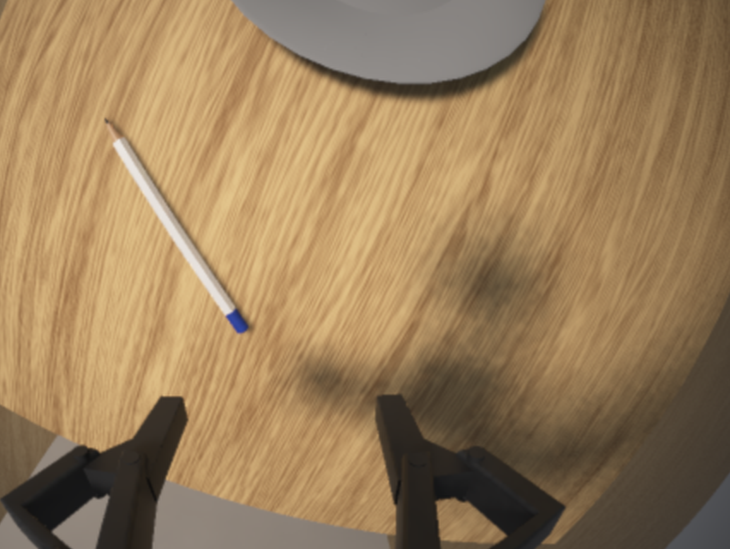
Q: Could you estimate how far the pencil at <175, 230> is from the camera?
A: ~0.184 m.
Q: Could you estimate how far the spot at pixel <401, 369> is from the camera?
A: ~0.240 m.
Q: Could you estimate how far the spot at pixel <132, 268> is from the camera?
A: ~0.192 m.
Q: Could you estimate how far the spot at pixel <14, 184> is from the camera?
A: ~0.162 m.
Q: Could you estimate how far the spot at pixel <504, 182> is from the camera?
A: ~0.215 m.
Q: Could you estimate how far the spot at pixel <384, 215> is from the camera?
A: ~0.209 m.
